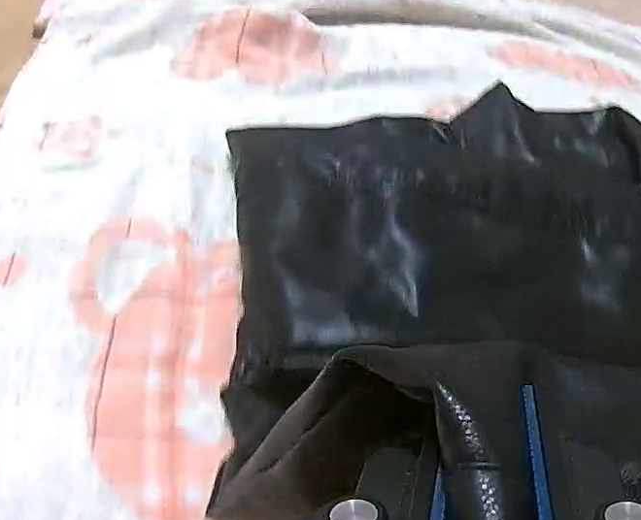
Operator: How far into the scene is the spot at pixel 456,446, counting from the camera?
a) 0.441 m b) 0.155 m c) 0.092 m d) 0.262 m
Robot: c) 0.092 m
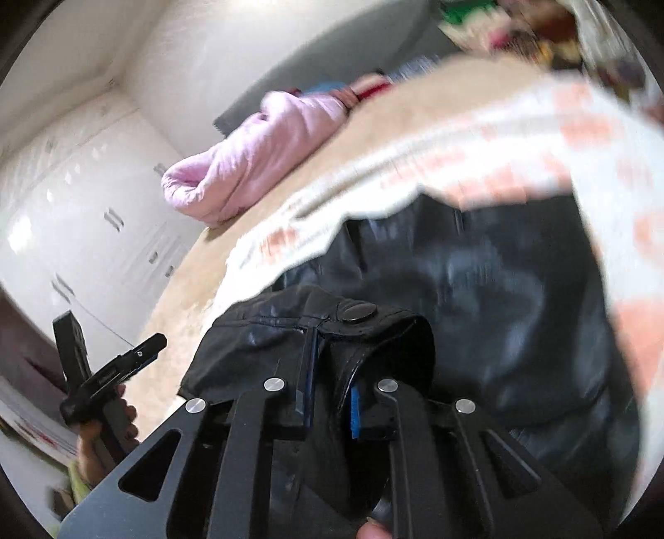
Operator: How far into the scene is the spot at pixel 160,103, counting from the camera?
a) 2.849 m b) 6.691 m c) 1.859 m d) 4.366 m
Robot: c) 1.859 m
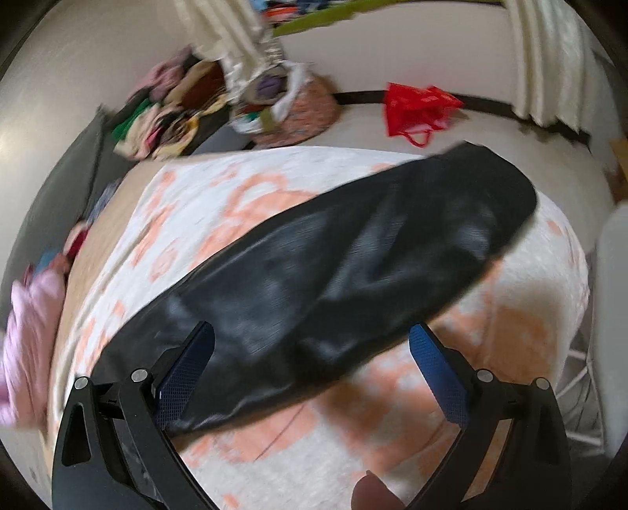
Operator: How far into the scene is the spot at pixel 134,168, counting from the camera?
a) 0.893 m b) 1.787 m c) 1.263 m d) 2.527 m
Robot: c) 1.263 m
